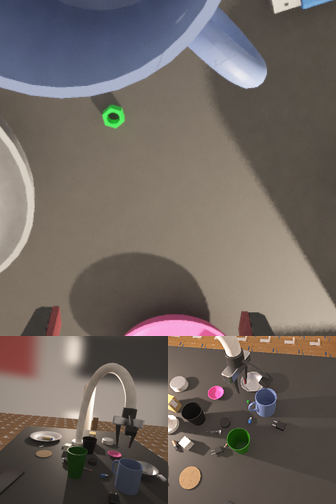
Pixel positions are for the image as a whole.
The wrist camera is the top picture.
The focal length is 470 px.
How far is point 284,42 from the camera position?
222mm

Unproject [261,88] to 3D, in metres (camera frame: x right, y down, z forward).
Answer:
(0.046, -0.039, 0.233)

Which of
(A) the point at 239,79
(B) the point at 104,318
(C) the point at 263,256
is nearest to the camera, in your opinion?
(A) the point at 239,79

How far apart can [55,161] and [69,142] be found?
0.014 meters

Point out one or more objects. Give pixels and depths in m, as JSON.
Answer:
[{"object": "nut", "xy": [114, 121], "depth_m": 0.238}]

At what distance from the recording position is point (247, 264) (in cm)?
29.0

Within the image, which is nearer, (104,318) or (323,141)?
(323,141)

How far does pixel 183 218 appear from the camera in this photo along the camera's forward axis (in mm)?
272

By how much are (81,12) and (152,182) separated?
9.8 centimetres

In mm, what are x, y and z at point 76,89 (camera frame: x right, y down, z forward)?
(-24, -21, 125)

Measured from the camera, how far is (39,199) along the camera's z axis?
264 millimetres

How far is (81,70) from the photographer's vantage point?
0.447 ft

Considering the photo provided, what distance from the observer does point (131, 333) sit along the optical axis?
0.290 metres

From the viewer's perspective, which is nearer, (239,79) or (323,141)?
(239,79)

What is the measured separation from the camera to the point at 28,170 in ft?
0.690

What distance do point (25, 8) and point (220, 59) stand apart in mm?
84

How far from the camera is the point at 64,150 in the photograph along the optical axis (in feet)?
0.815

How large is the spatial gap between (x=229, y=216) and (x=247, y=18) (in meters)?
0.111
